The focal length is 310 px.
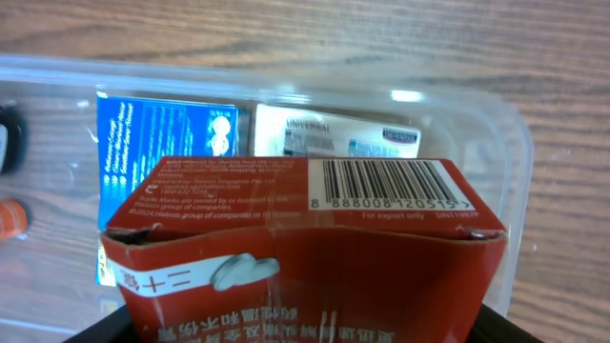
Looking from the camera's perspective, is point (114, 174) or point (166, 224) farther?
point (114, 174)

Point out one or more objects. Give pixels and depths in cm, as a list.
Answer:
- white box (333, 138): 15.4 cm
- red box (305, 237): 5.5 cm
- blue packet (163, 133): 16.9 cm

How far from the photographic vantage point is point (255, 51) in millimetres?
190

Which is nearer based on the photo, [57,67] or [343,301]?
[343,301]

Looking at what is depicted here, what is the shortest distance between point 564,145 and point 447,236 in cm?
17.7

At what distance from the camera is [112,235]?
0.180 feet

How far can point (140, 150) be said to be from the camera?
17.1cm

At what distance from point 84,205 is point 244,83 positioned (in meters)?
0.147

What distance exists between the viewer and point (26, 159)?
22.2 cm

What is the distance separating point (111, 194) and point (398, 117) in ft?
0.566

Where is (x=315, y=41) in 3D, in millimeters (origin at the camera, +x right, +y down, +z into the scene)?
(8, -77, 185)

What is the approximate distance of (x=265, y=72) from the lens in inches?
7.54

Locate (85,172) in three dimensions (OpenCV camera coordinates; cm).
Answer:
(-15.4, 0.2, 21.7)

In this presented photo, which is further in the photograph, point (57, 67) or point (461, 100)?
point (57, 67)

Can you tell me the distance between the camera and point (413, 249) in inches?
2.07

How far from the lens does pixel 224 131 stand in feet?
0.542

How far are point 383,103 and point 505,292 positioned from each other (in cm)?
14.2

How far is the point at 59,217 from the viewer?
22.5cm
